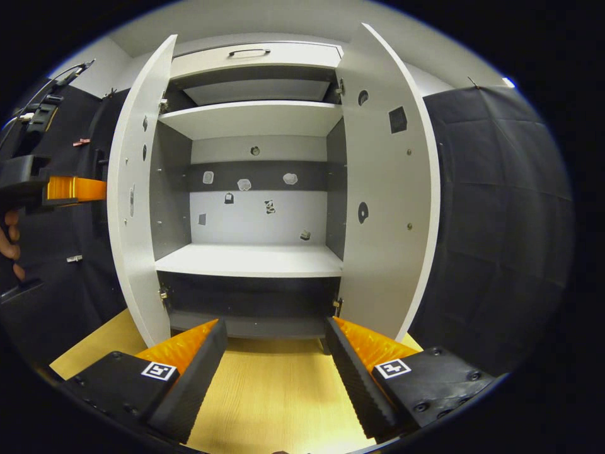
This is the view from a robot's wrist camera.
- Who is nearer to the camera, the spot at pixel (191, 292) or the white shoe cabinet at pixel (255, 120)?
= white shoe cabinet at pixel (255, 120)
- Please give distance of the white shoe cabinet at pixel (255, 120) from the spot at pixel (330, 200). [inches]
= 14.0
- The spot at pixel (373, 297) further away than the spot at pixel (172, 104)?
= nope
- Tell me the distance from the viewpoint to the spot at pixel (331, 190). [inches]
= 24.4
